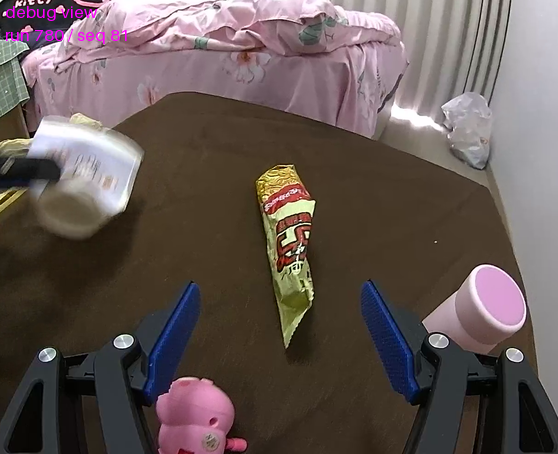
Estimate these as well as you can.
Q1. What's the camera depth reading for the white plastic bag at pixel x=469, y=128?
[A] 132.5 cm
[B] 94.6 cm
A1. [A] 132.5 cm

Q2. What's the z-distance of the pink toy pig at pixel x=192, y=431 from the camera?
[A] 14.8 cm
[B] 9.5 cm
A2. [B] 9.5 cm

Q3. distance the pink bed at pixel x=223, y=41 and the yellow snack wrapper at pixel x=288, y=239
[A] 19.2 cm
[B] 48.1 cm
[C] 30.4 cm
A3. [B] 48.1 cm

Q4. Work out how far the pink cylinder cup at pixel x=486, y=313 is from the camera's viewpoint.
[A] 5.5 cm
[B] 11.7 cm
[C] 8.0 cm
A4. [B] 11.7 cm

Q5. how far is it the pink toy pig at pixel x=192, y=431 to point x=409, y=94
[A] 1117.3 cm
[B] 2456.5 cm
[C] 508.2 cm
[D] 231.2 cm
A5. [D] 231.2 cm

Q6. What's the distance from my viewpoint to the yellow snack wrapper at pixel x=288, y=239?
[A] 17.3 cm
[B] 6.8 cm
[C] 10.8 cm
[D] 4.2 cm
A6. [A] 17.3 cm

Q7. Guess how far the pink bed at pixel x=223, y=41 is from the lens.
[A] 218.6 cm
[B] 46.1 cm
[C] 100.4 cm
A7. [B] 46.1 cm

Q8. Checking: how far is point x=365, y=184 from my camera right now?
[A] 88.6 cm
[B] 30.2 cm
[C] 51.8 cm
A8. [B] 30.2 cm

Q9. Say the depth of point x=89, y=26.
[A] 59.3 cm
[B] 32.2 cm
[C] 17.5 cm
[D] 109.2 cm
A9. [A] 59.3 cm

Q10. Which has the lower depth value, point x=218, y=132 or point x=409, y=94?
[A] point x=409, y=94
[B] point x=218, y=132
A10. [B] point x=218, y=132

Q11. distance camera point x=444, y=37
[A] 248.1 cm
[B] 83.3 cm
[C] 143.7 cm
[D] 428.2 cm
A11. [C] 143.7 cm

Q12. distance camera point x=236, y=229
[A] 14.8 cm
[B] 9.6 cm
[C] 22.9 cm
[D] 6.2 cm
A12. [C] 22.9 cm

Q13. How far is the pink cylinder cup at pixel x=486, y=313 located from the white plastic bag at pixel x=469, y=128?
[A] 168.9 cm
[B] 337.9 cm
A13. [A] 168.9 cm

